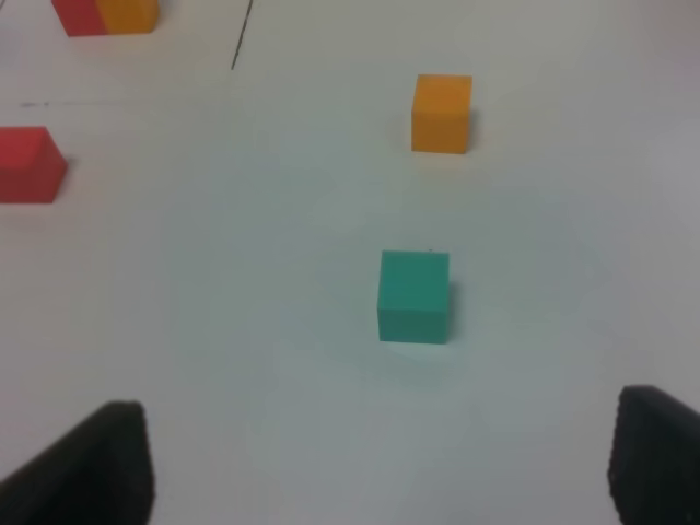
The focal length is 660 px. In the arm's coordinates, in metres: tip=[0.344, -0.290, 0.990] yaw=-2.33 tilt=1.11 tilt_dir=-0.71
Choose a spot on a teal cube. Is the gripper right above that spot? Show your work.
Teal cube: at (413, 295)
Where the gripper would land: below the picture
Offset right in the picture ≈ 0.025 m
Offset up in the picture ≈ 0.181 m
Picture right, in the arm's axes = (cos(yaw), sin(yaw)) = (cos(-2.33), sin(-2.33)) = (-0.688, -0.725)
Picture up, in the arm's axes = (-sin(yaw), cos(yaw)) = (0.725, -0.688)
Move = offset right × picture right + offset up × picture up = 0.025 × (-0.688, -0.725) + 0.181 × (0.725, -0.688) = (0.114, -0.143) m
Target = tip + move = (0.344, -0.290) + (0.114, -0.143) = (0.458, -0.433) m
Distance to move = √(0.114² + (-0.143)²) = 0.183 m
Lined up (within 0.02 m)? 0.183 ≥ 0.02, so no
